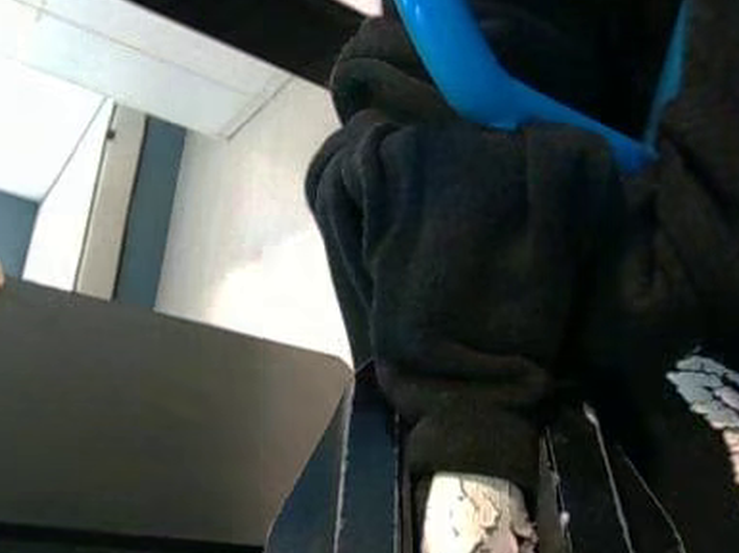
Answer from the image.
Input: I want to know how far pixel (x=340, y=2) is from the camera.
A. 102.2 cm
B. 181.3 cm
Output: A. 102.2 cm
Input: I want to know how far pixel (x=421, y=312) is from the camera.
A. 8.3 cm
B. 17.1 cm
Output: A. 8.3 cm
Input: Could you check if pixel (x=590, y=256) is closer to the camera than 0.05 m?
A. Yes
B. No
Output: B. No
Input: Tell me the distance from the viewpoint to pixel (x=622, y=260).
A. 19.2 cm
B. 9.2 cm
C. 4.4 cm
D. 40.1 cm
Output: B. 9.2 cm
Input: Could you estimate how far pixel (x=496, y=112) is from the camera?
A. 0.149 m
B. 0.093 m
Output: B. 0.093 m
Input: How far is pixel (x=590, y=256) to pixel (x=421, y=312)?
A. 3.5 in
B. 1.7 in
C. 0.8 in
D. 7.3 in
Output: C. 0.8 in
